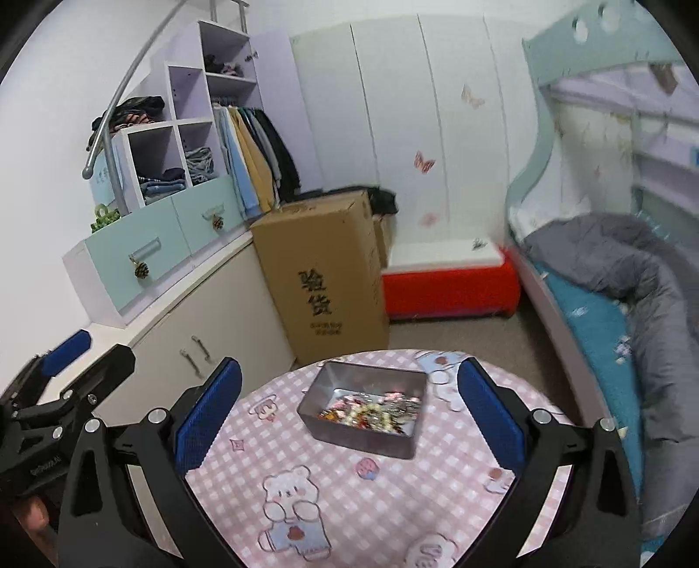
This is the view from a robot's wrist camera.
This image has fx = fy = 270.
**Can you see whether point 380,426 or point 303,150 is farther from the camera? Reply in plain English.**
Seen from the camera, of point 380,426 and point 303,150 the further one is point 303,150.

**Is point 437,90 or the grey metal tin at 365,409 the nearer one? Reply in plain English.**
Of point 437,90 and the grey metal tin at 365,409, the lower depth value goes to the grey metal tin at 365,409.

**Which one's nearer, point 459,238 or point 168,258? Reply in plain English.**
Point 459,238 and point 168,258 differ in depth, and the closer of them is point 168,258.

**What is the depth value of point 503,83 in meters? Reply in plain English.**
Seen from the camera, point 503,83 lies at a depth of 1.008m.

